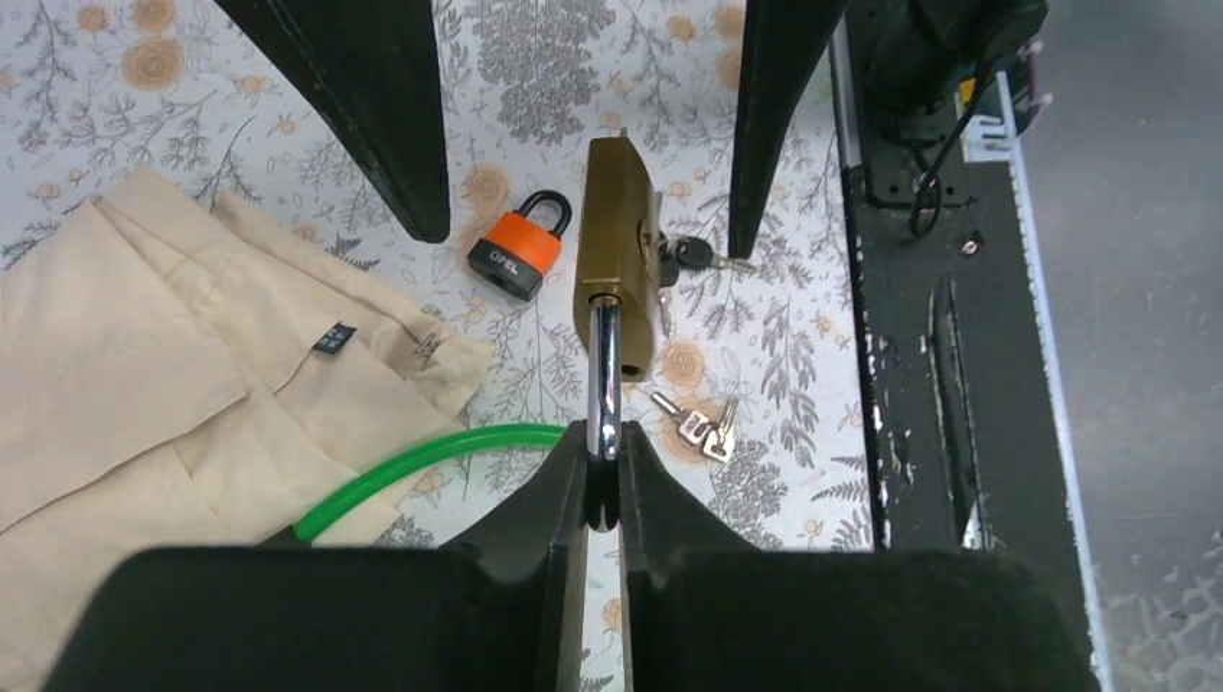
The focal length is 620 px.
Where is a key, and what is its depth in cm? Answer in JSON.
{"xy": [694, 424], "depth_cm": 38.0}
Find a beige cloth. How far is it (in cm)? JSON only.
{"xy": [189, 426], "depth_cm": 30.1}
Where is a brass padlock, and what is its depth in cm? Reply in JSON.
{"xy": [617, 244], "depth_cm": 12.7}
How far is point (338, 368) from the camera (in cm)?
33.3
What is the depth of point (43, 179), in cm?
38.9
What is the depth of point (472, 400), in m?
0.38
